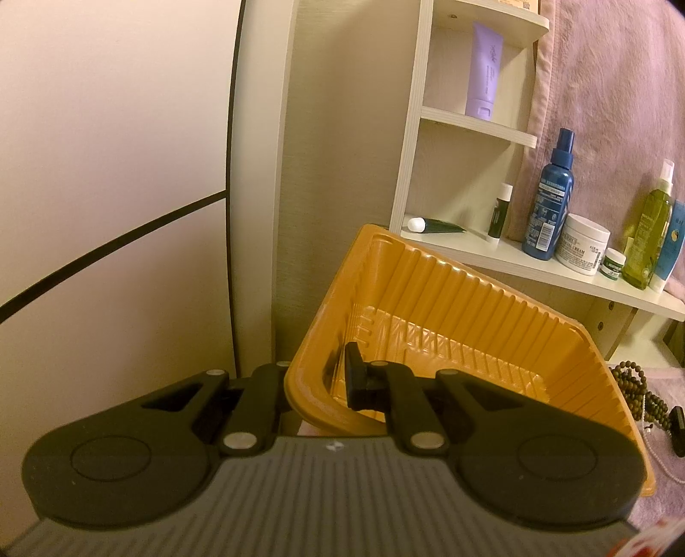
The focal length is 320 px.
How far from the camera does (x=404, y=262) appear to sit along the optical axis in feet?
0.897

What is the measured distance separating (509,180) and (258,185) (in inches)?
12.36

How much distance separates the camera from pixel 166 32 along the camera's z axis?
0.644 feet

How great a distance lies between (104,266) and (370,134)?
32.3 centimetres

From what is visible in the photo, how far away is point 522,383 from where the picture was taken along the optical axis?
0.261 meters

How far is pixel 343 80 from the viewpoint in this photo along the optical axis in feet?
1.111

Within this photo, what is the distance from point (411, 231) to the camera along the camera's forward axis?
324mm

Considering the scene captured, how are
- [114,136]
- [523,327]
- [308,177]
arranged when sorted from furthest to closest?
[308,177], [523,327], [114,136]

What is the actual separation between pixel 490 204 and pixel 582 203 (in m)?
0.129

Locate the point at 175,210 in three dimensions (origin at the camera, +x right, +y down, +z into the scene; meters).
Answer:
(-0.165, -0.064, 0.298)

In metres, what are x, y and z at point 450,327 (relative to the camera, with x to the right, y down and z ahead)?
(0.107, 0.051, 0.282)

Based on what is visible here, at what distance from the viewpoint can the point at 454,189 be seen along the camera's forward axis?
367 mm

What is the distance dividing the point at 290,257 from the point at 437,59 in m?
0.336

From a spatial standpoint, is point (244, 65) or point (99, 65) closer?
point (99, 65)

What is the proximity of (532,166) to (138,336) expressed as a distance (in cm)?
47.4

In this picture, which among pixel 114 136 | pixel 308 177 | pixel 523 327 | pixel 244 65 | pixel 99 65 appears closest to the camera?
pixel 99 65

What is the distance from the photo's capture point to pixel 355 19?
29.7cm

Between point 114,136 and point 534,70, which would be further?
point 534,70

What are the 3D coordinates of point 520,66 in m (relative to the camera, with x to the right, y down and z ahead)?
(0.222, -0.247, 0.276)

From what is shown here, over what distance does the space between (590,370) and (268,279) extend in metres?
0.412

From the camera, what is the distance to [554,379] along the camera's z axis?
259 mm

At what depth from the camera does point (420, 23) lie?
8.54 inches

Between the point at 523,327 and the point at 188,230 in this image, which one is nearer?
the point at 523,327
